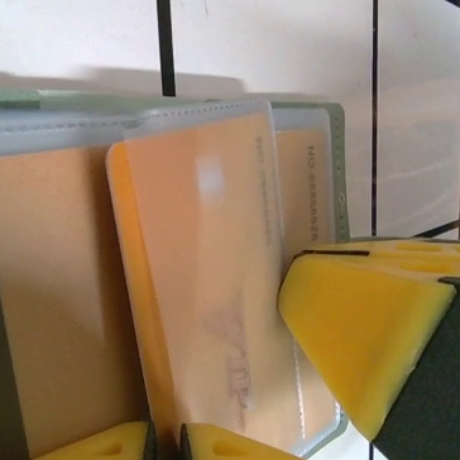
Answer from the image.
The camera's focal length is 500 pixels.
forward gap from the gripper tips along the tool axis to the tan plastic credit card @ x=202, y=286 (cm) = 1.9
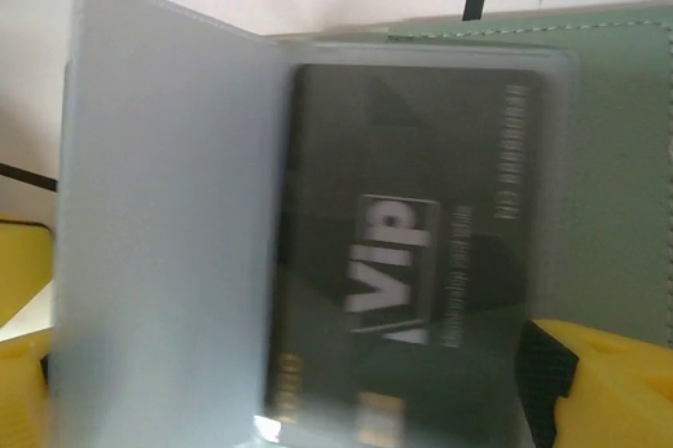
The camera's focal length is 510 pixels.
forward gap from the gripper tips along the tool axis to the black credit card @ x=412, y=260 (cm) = 1.9
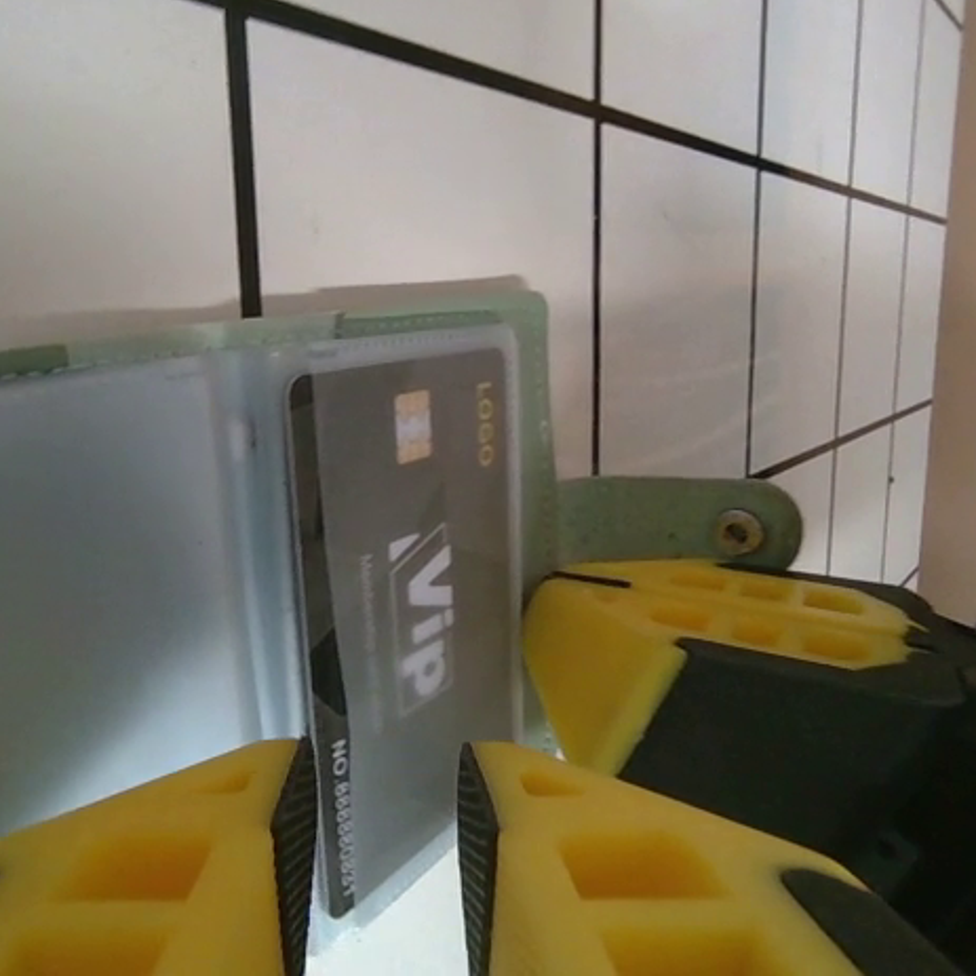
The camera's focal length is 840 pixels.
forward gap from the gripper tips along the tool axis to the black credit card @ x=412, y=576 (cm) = 4.8
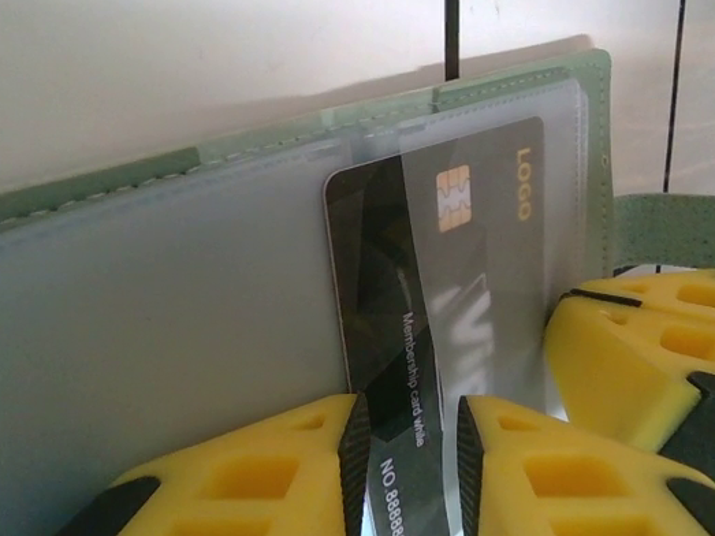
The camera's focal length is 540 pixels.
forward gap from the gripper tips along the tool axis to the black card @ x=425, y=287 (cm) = 1.6
